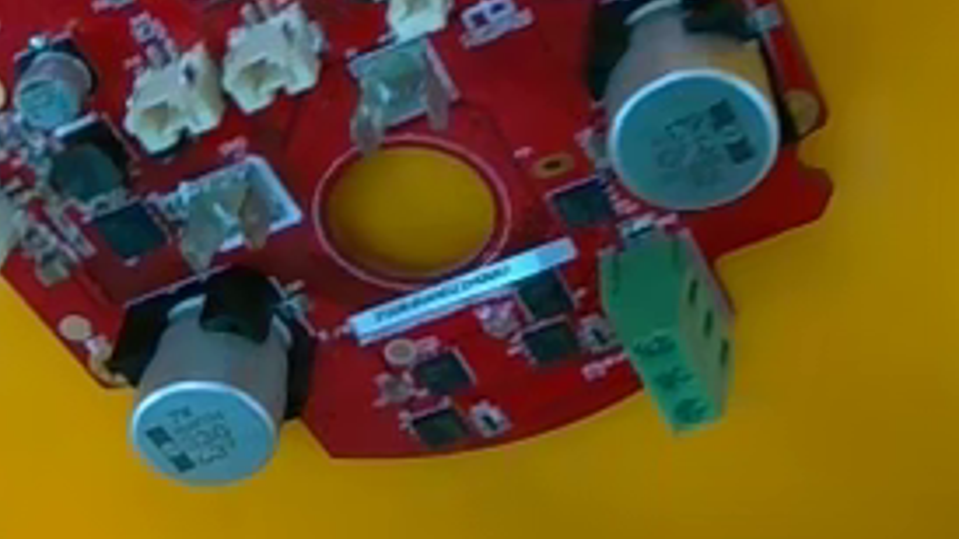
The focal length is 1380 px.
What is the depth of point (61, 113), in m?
0.138
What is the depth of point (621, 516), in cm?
17.7
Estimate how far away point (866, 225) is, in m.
0.157
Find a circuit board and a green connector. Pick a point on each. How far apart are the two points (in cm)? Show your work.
Circuit board: pixel (187, 26), depth ≈ 13.7 cm
Green connector: pixel (663, 306), depth ≈ 14.6 cm
Gap in the image plane ≈ 5.6 cm
Depth gap = 14.6 − 13.7 = 0.9 cm
Distance = √(gap in the image plane² + depth gap²) = √(5.6² + 0.9²) = 5.7 cm
